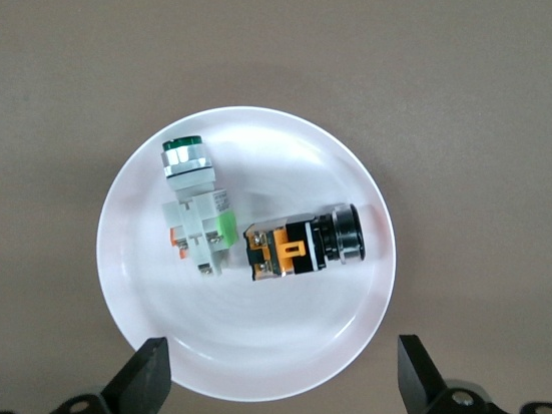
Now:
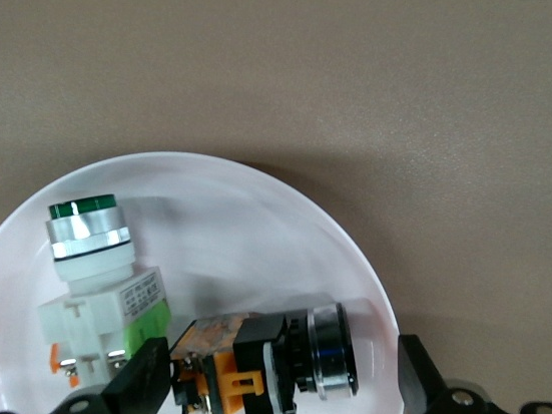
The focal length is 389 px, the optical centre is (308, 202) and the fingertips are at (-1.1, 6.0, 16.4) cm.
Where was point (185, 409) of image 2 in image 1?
[255, 269]
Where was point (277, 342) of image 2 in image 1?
[313, 223]
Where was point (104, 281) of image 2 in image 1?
[199, 190]
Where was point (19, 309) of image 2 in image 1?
[134, 218]
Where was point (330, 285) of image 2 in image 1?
[344, 196]
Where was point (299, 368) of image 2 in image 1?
[327, 241]
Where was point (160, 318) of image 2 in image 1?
[231, 221]
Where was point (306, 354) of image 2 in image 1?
[332, 232]
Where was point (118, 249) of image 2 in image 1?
[206, 170]
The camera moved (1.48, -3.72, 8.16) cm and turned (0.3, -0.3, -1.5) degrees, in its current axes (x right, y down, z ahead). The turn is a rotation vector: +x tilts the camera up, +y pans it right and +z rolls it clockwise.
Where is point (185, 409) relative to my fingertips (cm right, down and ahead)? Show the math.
Match in image 1: (255, 269)
Lens distortion: small
With the camera's turn undone = (255, 269) rotated by (-0.3, 0.3, 1.5) degrees = (255, 270)
Parallax in y = 270 - 409 = -139 px
Pixels from centre = 270 - 202 = 68 px
Depth = (focal length · move down - pixels from centre · move ahead) / parallax = (389 · (-3.72) - 68 · 8.16) / (-139) = (-1447.08 - 554.88) / (-139) = -2001.96 / (-139) = 14.4 cm
Right of the camera = (x - centre x) · depth / focal length = (185 - 308) · 14.4 / 389 = -4.6 cm
Down from the camera = (y - centre y) · depth / focal length = (409 - 202) · 14.4 / 389 = 7.7 cm
Offset = (right, down, depth) - fingertips = (-4.6, 7.7, 14.4) - (-1.1, 6.0, 16.4) = (-3.5, 1.7, -2.0) cm
Between the fingers? maybe
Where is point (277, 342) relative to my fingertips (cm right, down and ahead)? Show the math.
Match in image 1: (313, 223)
Lens distortion: small
With the camera's turn undone = (313, 223) rotated by (-0.3, 0.3, 1.5) degrees = (314, 225)
Parallax in y = 225 - 342 = -117 px
Pixels from centre = 225 - 202 = 23 px
Depth = (focal length · move down - pixels from centre · move ahead) / parallax = (389 · (-3.72) - 23 · 8.16) / (-117) = (-1447.08 - 187.68) / (-117) = -1634.76 / (-117) = 14.0 cm
Right of the camera = (x - centre x) · depth / focal length = (277 - 308) · 14.0 / 389 = -1.1 cm
Down from the camera = (y - centre y) · depth / focal length = (342 - 202) · 14.0 / 389 = 5.0 cm
Offset = (right, down, depth) - fingertips = (-1.1, 5.0, 14.0) - (-1.1, 6.0, 16.4) = (0.0, -1.0, -2.4) cm
Between the fingers? maybe
